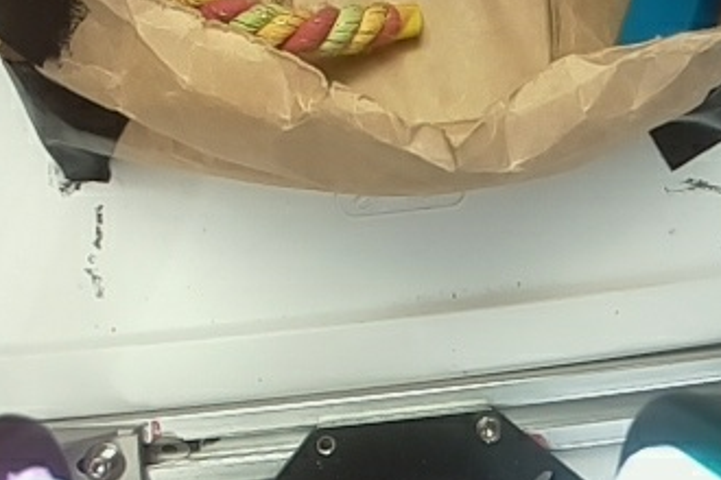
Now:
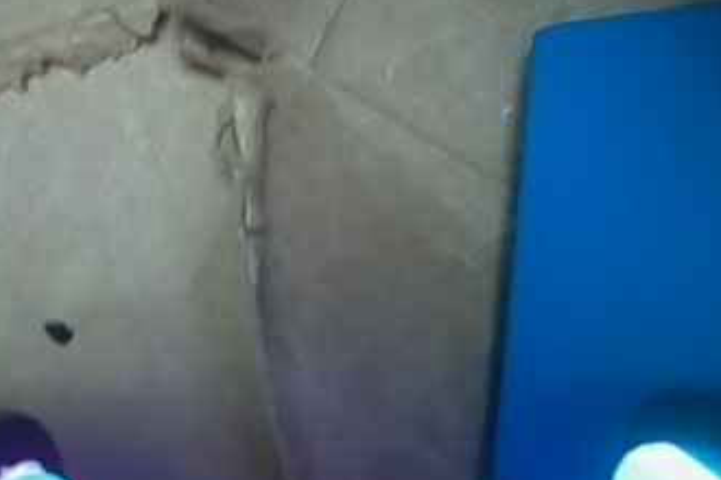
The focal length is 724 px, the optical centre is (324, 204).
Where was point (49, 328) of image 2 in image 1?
out of view
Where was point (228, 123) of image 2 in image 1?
out of view
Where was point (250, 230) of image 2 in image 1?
out of view
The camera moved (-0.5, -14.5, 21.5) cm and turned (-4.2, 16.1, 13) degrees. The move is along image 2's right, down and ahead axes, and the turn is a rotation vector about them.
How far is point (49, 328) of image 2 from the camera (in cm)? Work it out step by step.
In image 1: out of view, so can't triangulate
Depth by eye ≈ 10.0 cm
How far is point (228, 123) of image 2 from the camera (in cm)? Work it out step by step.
In image 1: out of view, so can't triangulate
Depth by eye ≈ 10.7 cm
